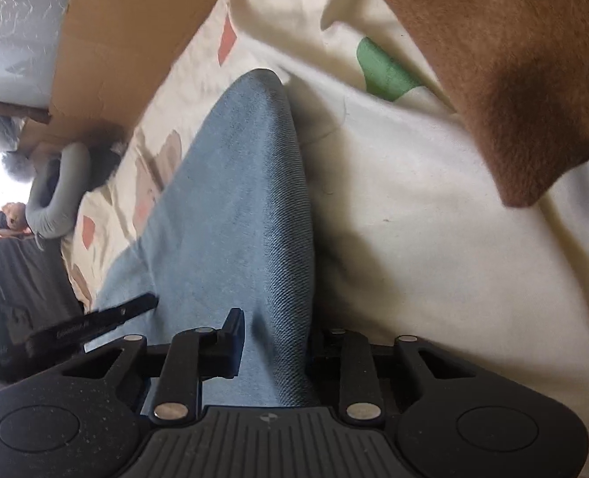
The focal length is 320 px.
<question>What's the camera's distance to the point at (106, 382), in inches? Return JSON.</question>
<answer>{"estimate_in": 2.3}</answer>
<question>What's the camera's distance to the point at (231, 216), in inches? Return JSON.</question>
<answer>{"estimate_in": 7.0}</answer>
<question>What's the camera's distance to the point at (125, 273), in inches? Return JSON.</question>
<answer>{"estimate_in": 12.7}</answer>
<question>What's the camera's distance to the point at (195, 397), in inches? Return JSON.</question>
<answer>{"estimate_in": 2.4}</answer>
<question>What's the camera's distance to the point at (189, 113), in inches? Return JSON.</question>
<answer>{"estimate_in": 13.2}</answer>
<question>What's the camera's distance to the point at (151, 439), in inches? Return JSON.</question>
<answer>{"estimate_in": 1.8}</answer>
